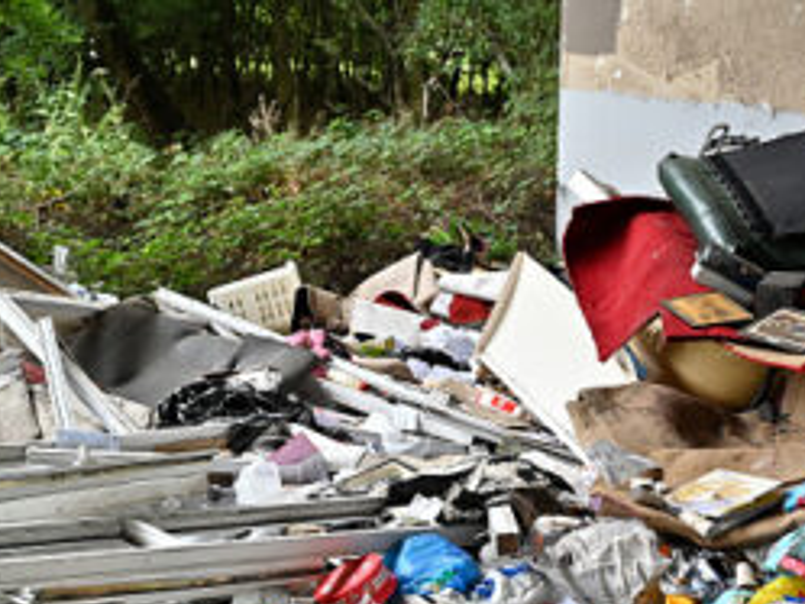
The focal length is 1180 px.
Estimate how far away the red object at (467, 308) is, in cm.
642.6
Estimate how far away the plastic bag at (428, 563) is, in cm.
385.6
